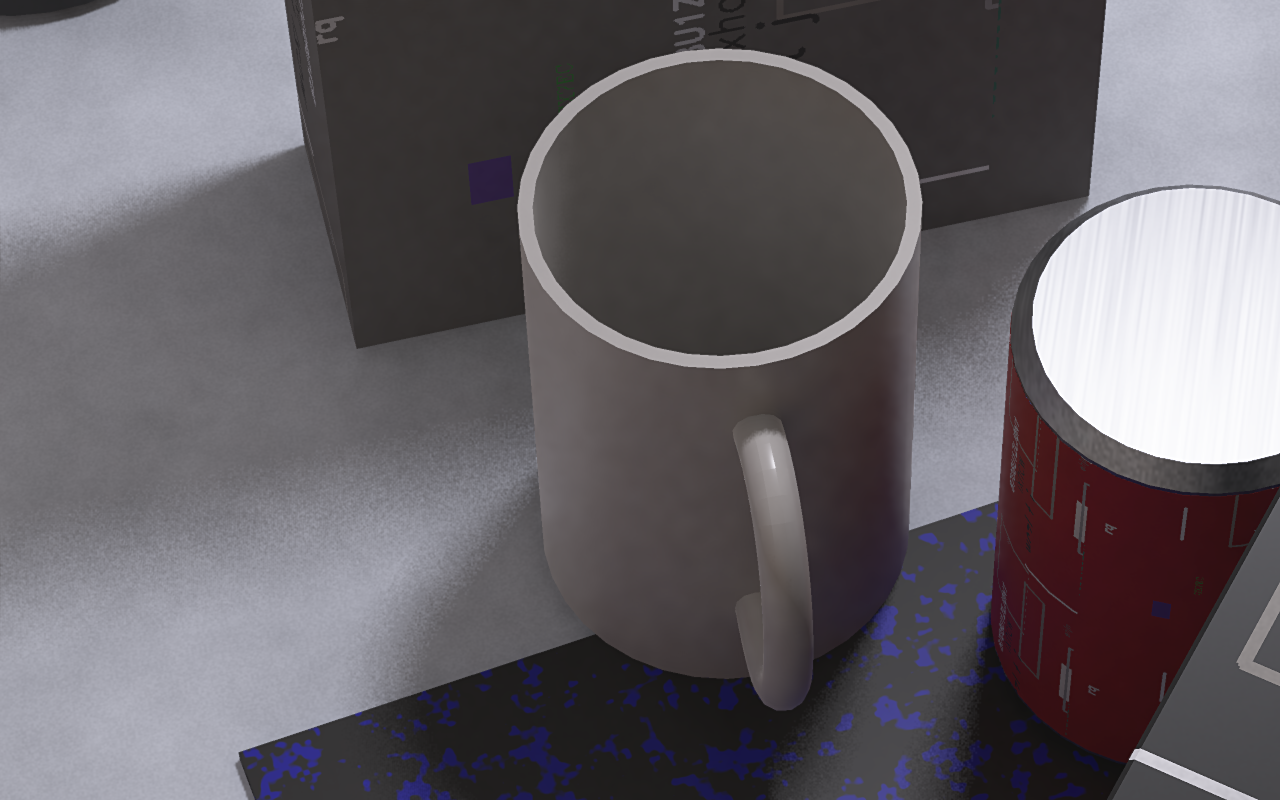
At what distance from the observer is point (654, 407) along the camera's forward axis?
2.898 ft

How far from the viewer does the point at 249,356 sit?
1016 millimetres

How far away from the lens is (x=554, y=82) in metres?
0.96

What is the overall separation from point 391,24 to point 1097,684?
7.75 inches

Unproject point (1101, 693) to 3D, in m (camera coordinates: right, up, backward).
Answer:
(0.094, -0.060, -0.922)

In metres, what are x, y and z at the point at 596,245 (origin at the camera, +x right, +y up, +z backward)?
(-0.009, 0.032, -0.945)

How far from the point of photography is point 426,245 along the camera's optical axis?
3.252 feet

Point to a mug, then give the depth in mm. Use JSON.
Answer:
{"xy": [729, 447], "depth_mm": 891}

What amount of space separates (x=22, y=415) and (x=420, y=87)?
129mm

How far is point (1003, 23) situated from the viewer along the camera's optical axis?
0.98 meters

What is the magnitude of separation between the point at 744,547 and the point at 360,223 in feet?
0.40

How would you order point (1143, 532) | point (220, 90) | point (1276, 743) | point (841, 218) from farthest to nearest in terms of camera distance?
point (220, 90), point (841, 218), point (1143, 532), point (1276, 743)

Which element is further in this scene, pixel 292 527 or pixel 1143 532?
pixel 292 527

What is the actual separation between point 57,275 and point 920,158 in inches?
7.76

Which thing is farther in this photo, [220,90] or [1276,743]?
[220,90]

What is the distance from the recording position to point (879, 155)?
90.8 cm

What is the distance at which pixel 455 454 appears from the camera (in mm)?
999

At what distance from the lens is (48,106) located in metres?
1.06
